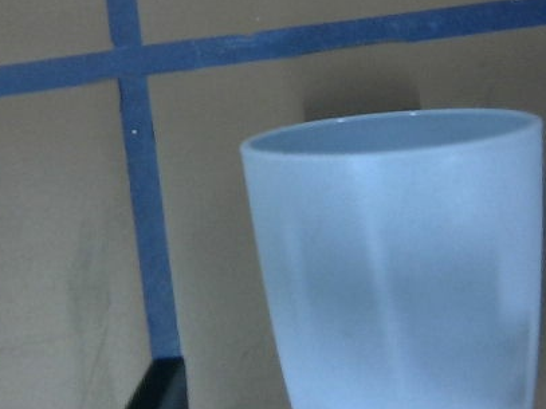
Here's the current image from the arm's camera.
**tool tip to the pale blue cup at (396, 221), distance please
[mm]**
47 mm from the fingertips.

